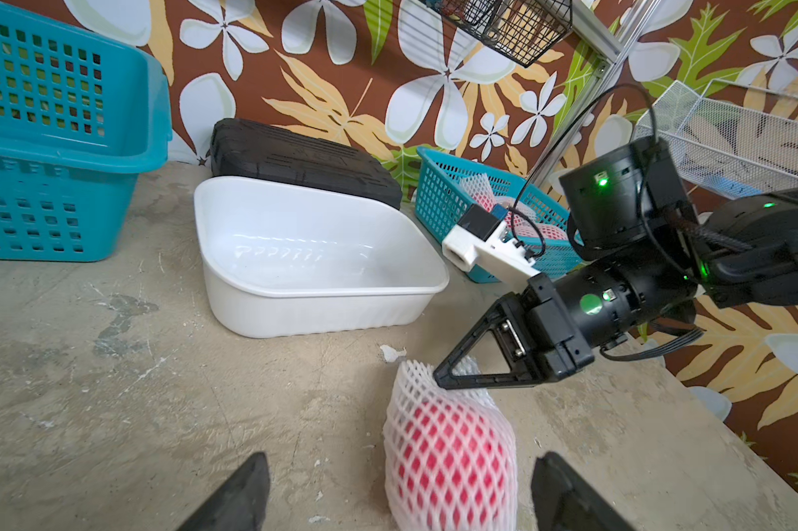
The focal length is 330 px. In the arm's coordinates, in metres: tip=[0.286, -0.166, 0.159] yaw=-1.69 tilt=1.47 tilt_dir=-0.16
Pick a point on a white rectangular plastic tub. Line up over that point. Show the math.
White rectangular plastic tub: at (319, 261)
Spot straight below the gripper: below the picture
Gap right in the picture ≈ -0.051 m
Gap up in the picture ≈ 0.295 m
Picture right, in the arm's axes = (cos(yaw), sin(yaw)) = (cos(-1.69), sin(-1.69)) = (-0.119, -0.993)
Picture up, in the arm's axes = (-sin(yaw), cos(yaw)) = (0.993, -0.119)
Move = gap right × picture right + gap up × picture up = -0.051 × (-0.119, -0.993) + 0.295 × (0.993, -0.119) = (0.299, 0.016) m
Target = tip + move = (0.286, -0.166) + (0.299, 0.016) = (0.585, -0.150) m
Length of the move = √(0.299² + 0.016²) = 0.299 m
Lined up before moving (within 0.02 m)? 0.299 ≥ 0.02, so no
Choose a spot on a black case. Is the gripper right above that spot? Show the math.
Black case: at (263, 152)
Spot straight below the gripper: below the picture
Gap right in the picture ≈ -0.153 m
Gap up in the picture ≈ 0.357 m
Picture right, in the arm's axes = (cos(yaw), sin(yaw)) = (cos(-1.69), sin(-1.69)) = (-0.119, -0.993)
Picture up, in the arm's axes = (-sin(yaw), cos(yaw)) = (0.993, -0.119)
Move = gap right × picture right + gap up × picture up = -0.153 × (-0.119, -0.993) + 0.357 × (0.993, -0.119) = (0.373, 0.109) m
Target = tip + move = (0.286, -0.166) + (0.373, 0.109) = (0.659, -0.057) m
Length of the move = √(0.373² + 0.109²) = 0.389 m
Lined up (within 0.02 m)? 0.389 ≥ 0.02, so no
